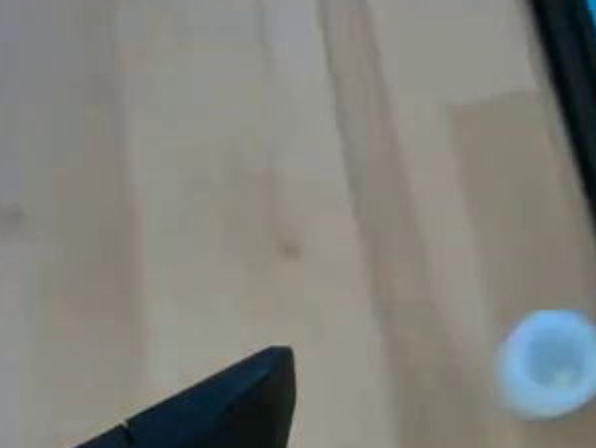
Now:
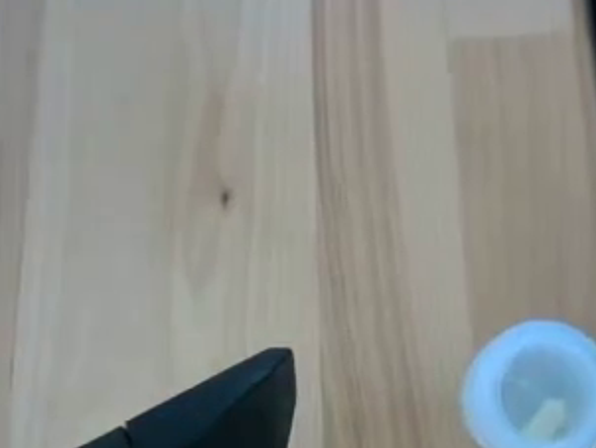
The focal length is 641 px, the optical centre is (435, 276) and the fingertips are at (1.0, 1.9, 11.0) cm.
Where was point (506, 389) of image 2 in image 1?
[527, 363]
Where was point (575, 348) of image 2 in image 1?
[574, 327]
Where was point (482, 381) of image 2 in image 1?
[507, 361]
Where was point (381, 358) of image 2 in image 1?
[428, 352]
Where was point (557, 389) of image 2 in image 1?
[565, 357]
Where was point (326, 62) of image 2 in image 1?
[351, 138]
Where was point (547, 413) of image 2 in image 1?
[559, 375]
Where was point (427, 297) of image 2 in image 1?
[455, 304]
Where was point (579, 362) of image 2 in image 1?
[578, 336]
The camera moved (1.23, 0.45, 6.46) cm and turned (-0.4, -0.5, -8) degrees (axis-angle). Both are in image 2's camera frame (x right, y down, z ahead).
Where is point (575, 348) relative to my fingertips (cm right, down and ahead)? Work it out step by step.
In image 1: (574, 327)
Lens distortion: small
Corrected for the turn = (574, 327) rotated by (0.4, 0.5, 8) degrees = (572, 342)
Parallax in y = 342 − 348 = -6 px, too small to triangulate
Depth ≈ 13.9 cm
Right of the camera = (x − centre x) × depth / focal length = (575 − 435) × 13.9 / 641 = 3.0 cm
Down from the camera = (y − centre y) × depth / focal length = (348 − 276) × 13.9 / 641 = 1.6 cm
From the fingertips = (right, down, depth) − fingertips = (3.0, 1.6, 13.9) − (1.0, 1.9, 11.0) = (2.0, -0.3, 2.9) cm
Between the fingers? no
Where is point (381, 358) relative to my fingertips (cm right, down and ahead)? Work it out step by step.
In image 1: (428, 352)
Lens distortion: small
Corrected for the turn = (428, 352) rotated by (0.4, 0.5, 8) degrees = (423, 346)
Parallax in x = 423 − 381 = 42 px
Pixels from centre = 423 − 435 = -12 px
Depth = (focal length × move right − pixels from centre × move ahead) / parallax = (641 × 1.23 − (-12) × 6.46) / 42 = (788.43 − (-77.52)) / 42 = 865.95 / 42 = 20.6 cm
Right of the camera = (x − centre x) × depth / focal length = (381 − 435) × 20.6 / 641 = -1.7 cm
Down from the camera = (y − centre y) × depth / focal length = (358 − 276) × 20.6 / 641 = 2.6 cm
From the fingertips = (right, down, depth) − fingertips = (-1.7, 2.6, 20.6) − (1.0, 1.9, 11.0) = (-2.7, 0.7, 9.6) cm
Between the fingers? no
